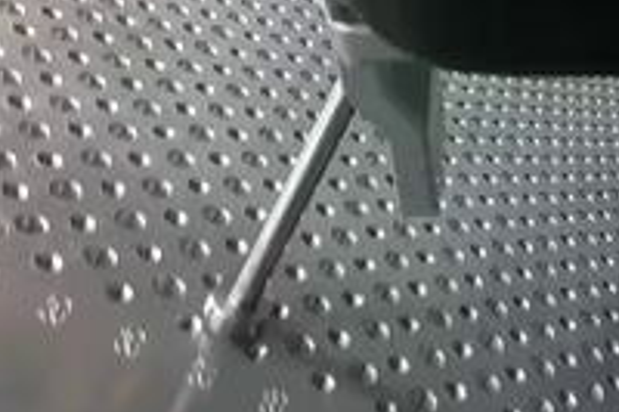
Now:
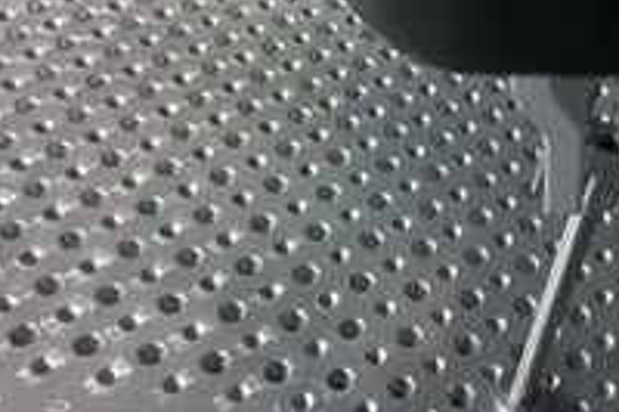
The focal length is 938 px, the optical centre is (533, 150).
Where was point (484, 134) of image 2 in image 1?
[284, 103]
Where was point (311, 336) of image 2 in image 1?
[13, 178]
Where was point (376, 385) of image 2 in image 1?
[71, 244]
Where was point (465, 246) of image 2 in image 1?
[227, 173]
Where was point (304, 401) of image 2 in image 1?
out of view
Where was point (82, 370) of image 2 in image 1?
out of view
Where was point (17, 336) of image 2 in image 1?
out of view
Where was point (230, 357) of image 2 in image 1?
out of view
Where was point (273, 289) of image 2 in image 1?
out of view
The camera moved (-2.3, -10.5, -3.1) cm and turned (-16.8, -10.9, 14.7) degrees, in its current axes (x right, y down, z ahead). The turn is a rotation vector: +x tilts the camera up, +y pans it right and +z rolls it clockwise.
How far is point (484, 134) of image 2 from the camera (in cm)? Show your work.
In image 1: (284, 103)
Lens distortion: small
With the camera's turn undone = (284, 103) rotated by (16.8, 10.9, -14.7) degrees = (420, -132)
Shift in y = -132 − 134 = -266 px
Pixels from centre = -132 − 150 = -282 px
Depth = (focal length × move down − pixels from centre × move ahead) / shift = (938 × (-10.5) − (-282) × (-3.1)) / (-266) = (-9849 − 874.2) / (-266) = -10723.2 / (-266) = 40.3 cm
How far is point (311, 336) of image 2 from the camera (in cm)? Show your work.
In image 1: (13, 178)
Lens distortion: small
With the camera's turn undone = (13, 178) rotated by (16.8, 10.9, -14.7) degrees = (208, 12)
Shift in y = 12 − 336 = -324 px
Pixels from centre = 12 − 150 = -138 px
Depth = (focal length × move down − pixels from centre × move ahead) / shift = (938 × (-10.5) − (-138) × (-3.1)) / (-324) = (-9849 − 427.8) / (-324) = -10276.8 / (-324) = 31.7 cm
